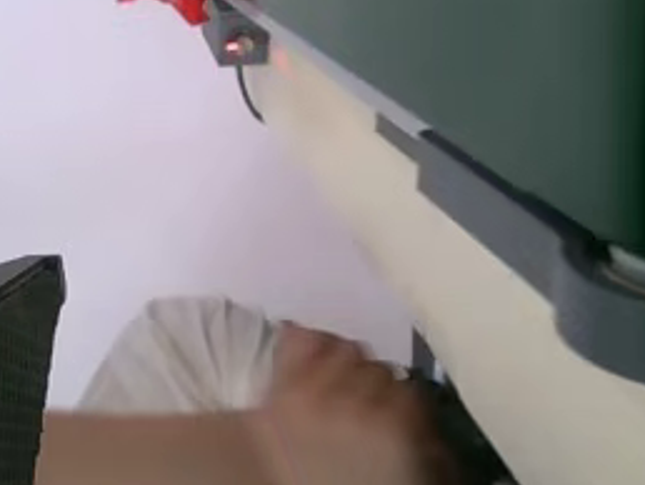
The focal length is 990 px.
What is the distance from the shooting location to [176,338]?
79.8cm

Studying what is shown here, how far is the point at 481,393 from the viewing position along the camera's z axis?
42.0 cm

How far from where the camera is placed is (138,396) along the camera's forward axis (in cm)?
78.2

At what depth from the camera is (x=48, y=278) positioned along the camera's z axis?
100mm

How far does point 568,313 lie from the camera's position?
0.130 meters

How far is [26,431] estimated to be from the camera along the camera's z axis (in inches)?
3.63

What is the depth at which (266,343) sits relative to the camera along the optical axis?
764 millimetres
